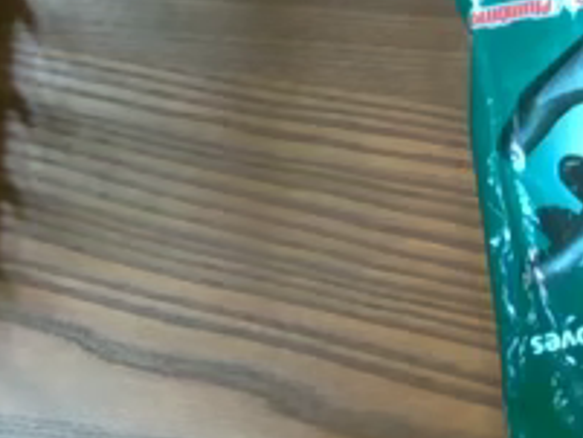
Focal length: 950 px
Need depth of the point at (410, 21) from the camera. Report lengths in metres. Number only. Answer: 0.381
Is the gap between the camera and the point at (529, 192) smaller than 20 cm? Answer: nope
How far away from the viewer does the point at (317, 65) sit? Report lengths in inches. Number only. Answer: 15.2
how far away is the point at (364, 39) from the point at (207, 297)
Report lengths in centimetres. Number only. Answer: 12.2
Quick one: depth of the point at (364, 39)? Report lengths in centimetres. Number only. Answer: 38.3
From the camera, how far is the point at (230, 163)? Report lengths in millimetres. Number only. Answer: 390
